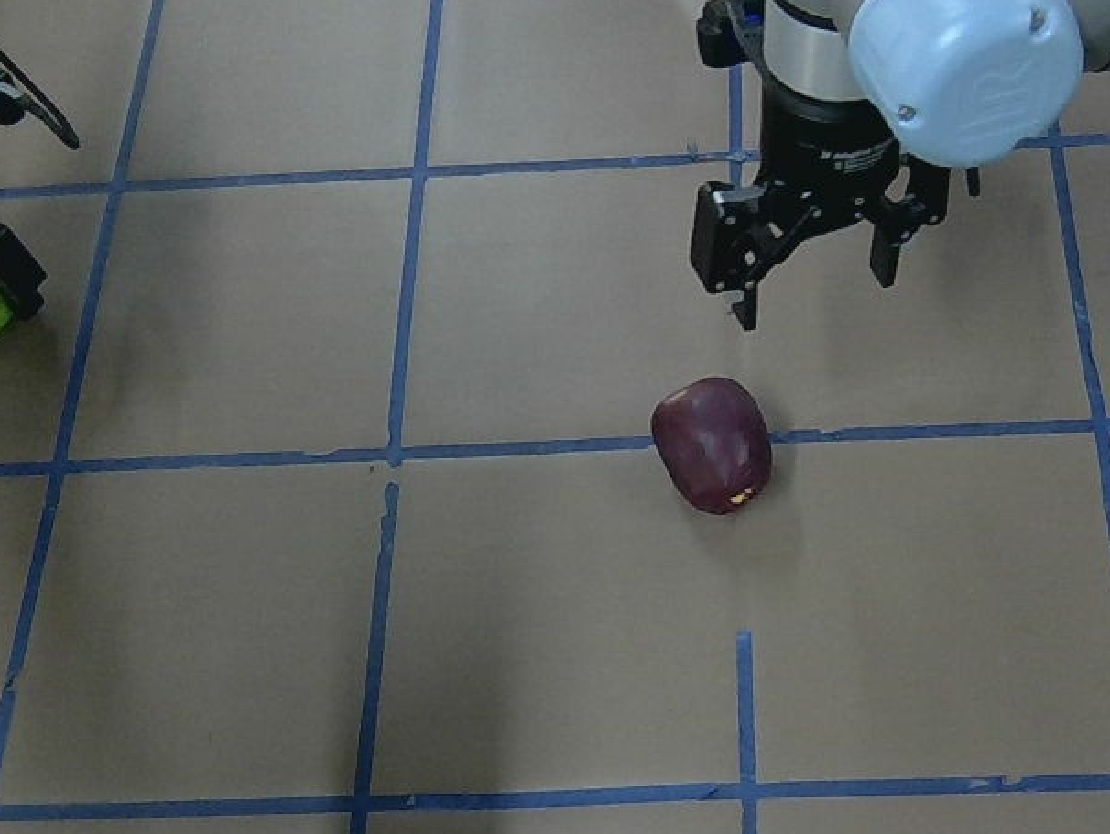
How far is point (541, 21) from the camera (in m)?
1.047
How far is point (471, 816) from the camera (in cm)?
79.0
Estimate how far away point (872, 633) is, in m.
0.826
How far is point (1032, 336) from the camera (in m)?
0.903
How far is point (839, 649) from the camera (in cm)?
82.2
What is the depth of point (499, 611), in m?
0.841
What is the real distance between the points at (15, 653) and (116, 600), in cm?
7.1
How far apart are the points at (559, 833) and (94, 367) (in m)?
0.493
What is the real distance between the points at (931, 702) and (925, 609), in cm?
6.2
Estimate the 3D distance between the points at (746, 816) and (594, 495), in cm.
23.7
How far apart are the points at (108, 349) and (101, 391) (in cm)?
3.4
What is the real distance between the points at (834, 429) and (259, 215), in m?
0.476
